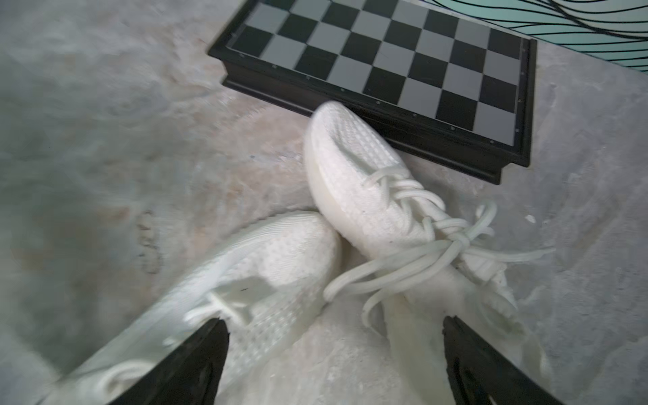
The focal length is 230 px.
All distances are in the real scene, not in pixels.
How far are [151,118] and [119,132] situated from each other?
35 mm

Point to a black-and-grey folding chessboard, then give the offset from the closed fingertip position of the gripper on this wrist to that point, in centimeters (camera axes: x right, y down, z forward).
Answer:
(385, 63), offset (5.7, -18.1, 13.8)

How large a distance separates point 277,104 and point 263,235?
0.506 feet

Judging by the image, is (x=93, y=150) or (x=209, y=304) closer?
(x=209, y=304)

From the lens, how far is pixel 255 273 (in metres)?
0.171

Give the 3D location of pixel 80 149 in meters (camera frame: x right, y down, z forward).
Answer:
(-0.271, -0.051, 0.247)

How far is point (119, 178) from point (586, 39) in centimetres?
60.9

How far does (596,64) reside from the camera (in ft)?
0.938

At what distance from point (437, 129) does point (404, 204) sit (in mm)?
98

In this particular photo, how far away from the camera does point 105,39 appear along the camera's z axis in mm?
308

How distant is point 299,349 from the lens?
18.0 centimetres

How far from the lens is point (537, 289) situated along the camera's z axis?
199 mm

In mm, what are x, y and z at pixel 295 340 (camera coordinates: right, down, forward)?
(-26, 98, 171)

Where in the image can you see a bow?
(456, 241)

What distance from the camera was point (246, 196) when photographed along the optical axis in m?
0.226

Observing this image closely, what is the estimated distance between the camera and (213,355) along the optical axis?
0.087m

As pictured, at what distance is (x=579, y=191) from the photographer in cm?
22.9

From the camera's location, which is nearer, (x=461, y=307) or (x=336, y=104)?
(x=461, y=307)

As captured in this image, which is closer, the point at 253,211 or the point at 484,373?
the point at 484,373
